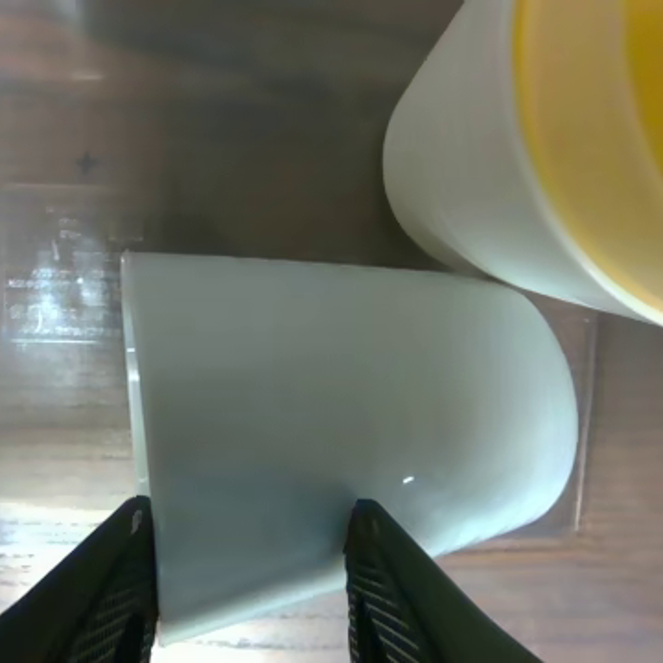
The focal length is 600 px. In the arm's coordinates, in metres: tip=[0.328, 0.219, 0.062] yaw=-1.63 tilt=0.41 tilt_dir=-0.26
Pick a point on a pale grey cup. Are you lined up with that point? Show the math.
Pale grey cup: at (347, 424)
Going straight down, the gripper lands at: (247, 548)
Gap right in the image ≈ 0.018 m
Gap up in the image ≈ 0.019 m
Image right, in the arm's axes = (cos(yaw), sin(yaw)) = (cos(-1.63), sin(-1.63)) = (-0.059, -0.998)
Image up, in the arm's axes = (-sin(yaw), cos(yaw)) = (0.998, -0.059)
Move = gap right × image right + gap up × image up = 0.018 × (-0.059, -0.998) + 0.019 × (0.998, -0.059) = (0.018, -0.019) m
Goal = tip + move = (0.328, 0.219) + (0.018, -0.019) = (0.346, 0.200) m
Distance to move = √(0.018² + (-0.019)²) = 0.026 m
Lined up (within 0.02 m)? 0.026 ≥ 0.02, so no
